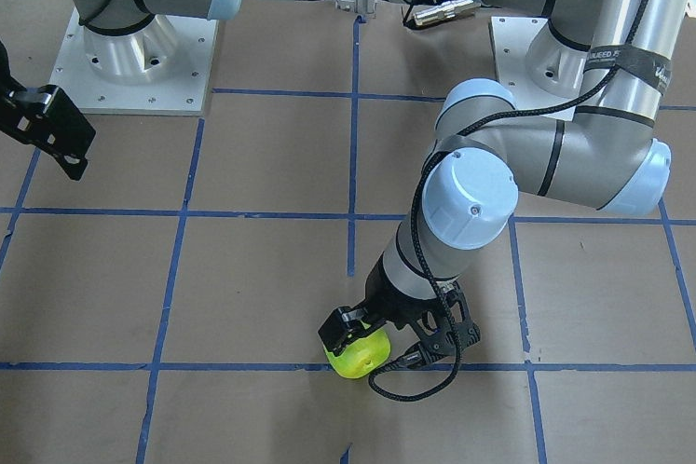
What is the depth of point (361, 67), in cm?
112.1
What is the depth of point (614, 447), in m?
0.815
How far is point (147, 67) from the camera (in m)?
1.054
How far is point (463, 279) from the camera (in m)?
0.929
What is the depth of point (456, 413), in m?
0.828
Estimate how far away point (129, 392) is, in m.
0.822
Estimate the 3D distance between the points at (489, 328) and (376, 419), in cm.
20.0
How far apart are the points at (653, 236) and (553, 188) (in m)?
0.436
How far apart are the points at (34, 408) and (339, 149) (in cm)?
55.6
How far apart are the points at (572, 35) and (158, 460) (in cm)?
84.7
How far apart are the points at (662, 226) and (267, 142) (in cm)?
62.7
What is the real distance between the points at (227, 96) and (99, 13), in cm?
21.7
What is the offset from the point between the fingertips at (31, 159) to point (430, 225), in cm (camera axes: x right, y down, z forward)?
35.5, 6.0, -3.2
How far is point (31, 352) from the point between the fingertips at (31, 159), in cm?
36.4
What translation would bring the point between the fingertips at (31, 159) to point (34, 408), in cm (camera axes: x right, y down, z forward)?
-12.5, 27.0, 22.7
